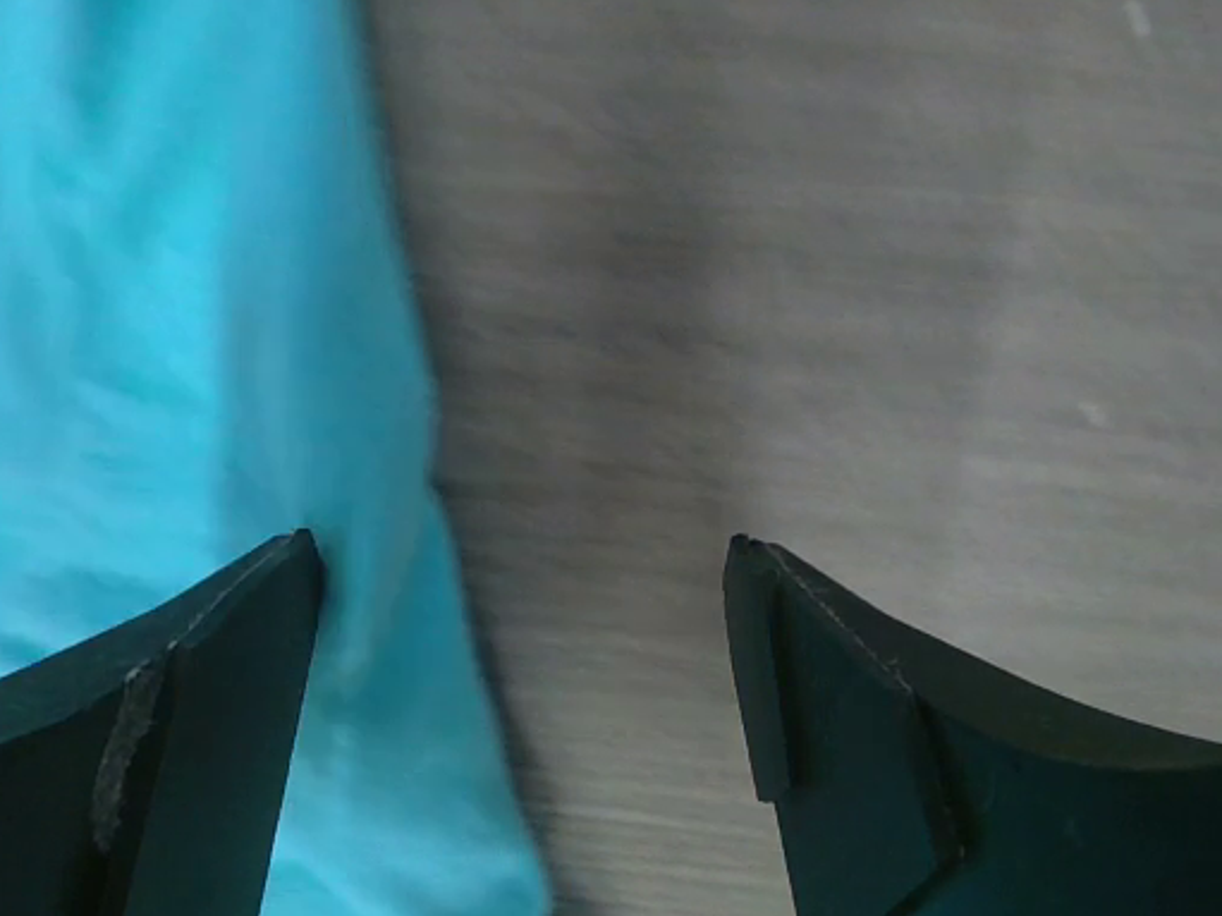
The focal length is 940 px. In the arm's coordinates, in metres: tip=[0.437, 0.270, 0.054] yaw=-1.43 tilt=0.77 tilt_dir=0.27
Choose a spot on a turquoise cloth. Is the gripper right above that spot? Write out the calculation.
Turquoise cloth: at (99, 336)
Going straight down, the gripper lands at: (543, 536)
Offset right in the image ≈ -0.072 m
Offset up in the image ≈ 0.036 m
Image right, in the arm's axes = (cos(yaw), sin(yaw)) = (cos(-1.43), sin(-1.43)) = (0.140, -0.990)
Image up, in the arm's axes = (-sin(yaw), cos(yaw)) = (0.990, 0.140)
Move = offset right × image right + offset up × image up = -0.072 × (0.140, -0.990) + 0.036 × (0.990, 0.140) = (0.026, 0.076) m
Target = tip + move = (0.437, 0.270) + (0.026, 0.076) = (0.463, 0.346) m
Distance to move = √(0.026² + 0.076²) = 0.080 m
Lined up (within 0.02 m)? 0.080 ≥ 0.02, so no
